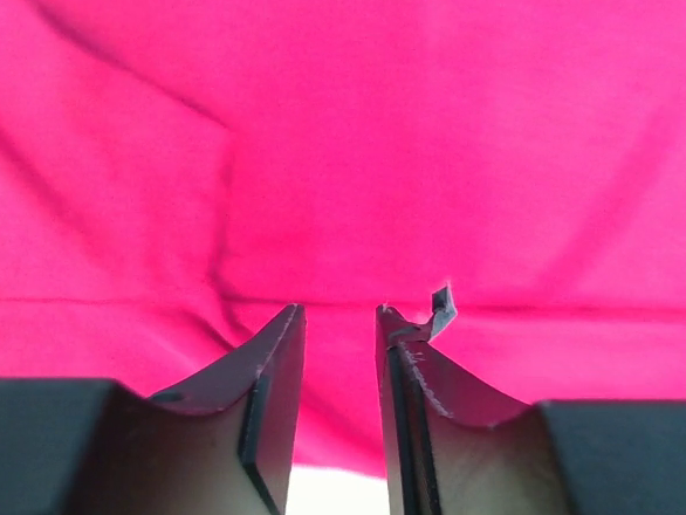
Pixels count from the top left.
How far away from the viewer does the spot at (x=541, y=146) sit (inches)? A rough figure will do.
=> 8 inches
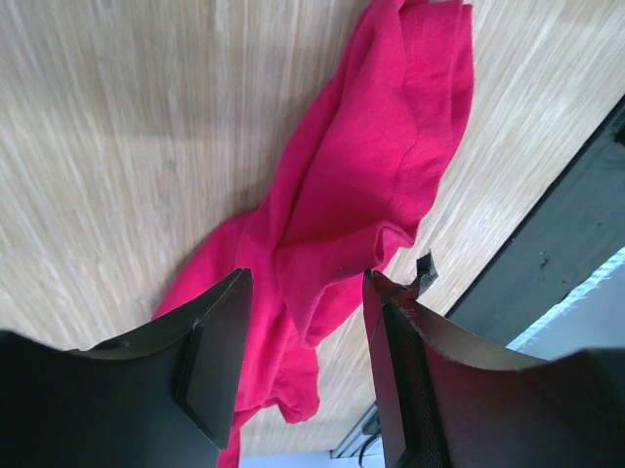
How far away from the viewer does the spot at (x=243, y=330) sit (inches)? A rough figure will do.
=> 5 inches
